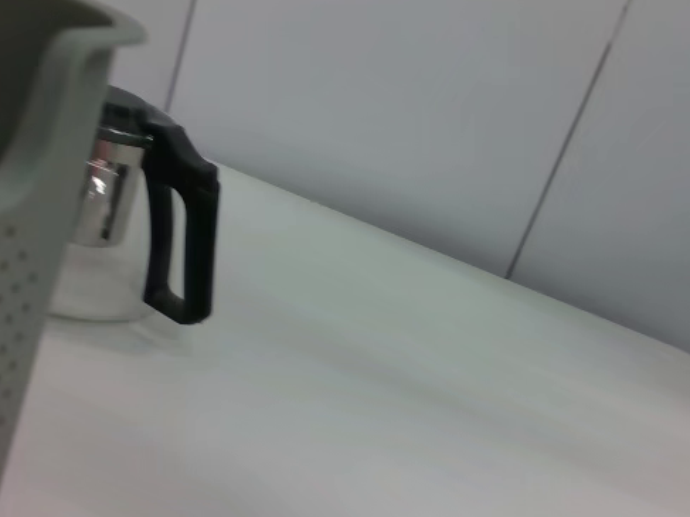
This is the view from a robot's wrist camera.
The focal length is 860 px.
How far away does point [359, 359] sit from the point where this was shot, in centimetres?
56.8 cm
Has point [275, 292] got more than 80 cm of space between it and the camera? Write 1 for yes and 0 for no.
0
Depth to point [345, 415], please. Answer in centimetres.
49.2 cm
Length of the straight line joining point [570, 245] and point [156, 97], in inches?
17.5 in
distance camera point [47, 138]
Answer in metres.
0.207 m
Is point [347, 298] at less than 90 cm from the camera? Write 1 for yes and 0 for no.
1
